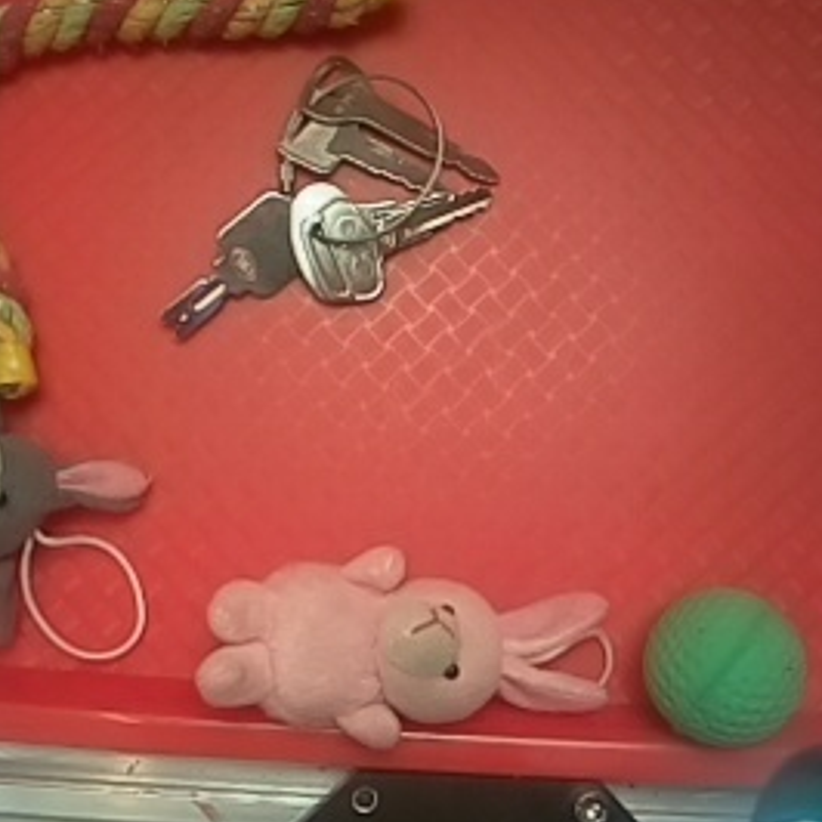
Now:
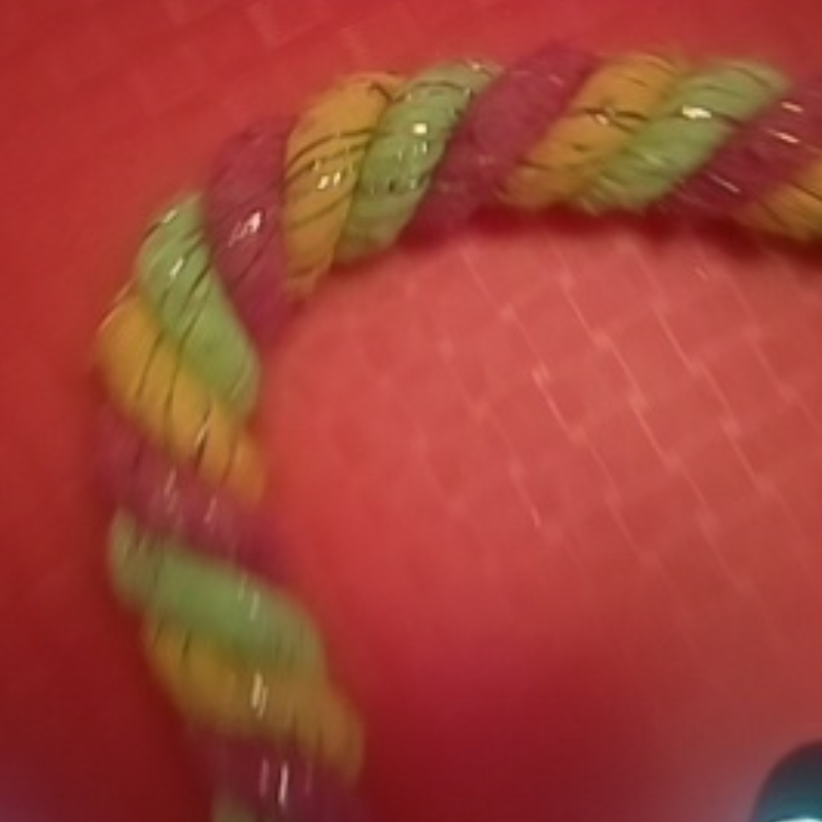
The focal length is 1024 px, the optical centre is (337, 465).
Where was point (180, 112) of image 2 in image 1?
out of view
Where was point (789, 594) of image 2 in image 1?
[173, 175]
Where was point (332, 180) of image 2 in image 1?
out of view
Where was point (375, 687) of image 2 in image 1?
[15, 244]
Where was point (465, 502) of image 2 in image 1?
[39, 169]
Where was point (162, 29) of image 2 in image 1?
out of view
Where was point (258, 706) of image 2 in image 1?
out of view
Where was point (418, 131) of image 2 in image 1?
out of view
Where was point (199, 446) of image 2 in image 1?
out of view
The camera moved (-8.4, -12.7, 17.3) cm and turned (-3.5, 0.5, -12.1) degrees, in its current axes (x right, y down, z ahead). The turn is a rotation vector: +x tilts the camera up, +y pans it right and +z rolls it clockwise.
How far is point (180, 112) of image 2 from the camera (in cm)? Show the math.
Match in image 1: out of view, so can't triangulate
Estimated depth ≈ 12.4 cm
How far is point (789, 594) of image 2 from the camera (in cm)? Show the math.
Match in image 1: (173, 175)
Lens distortion: small
With the camera's turn undone = (173, 175) rotated by (3.5, -0.5, 12.1) degrees = (233, 76)
Parallax in x = 233 − 789 = -556 px
Pixels from centre = 233 − 337 = -104 px
Depth = (focal length × move right − pixels from centre × move ahead) ÷ parallax = (1024 × (-8.4) − (-104) × 17.3) ÷ (-556) = (-8601.6 − (-1799.2)) ÷ (-556) = -6802.4 ÷ (-556) = 12.2 cm
